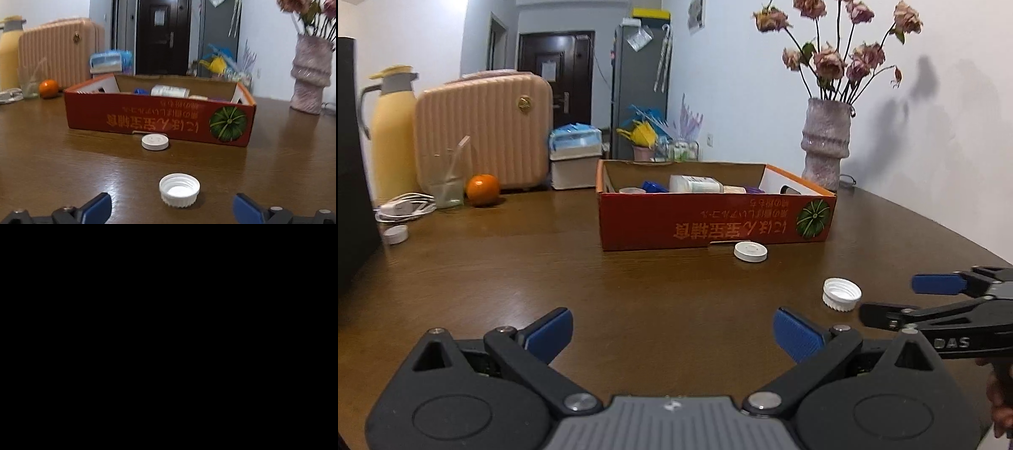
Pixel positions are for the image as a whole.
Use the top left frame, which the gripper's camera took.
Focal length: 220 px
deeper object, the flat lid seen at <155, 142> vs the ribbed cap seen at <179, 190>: the flat lid
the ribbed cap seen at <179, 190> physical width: 0.040 meters
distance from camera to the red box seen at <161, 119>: 0.349 meters
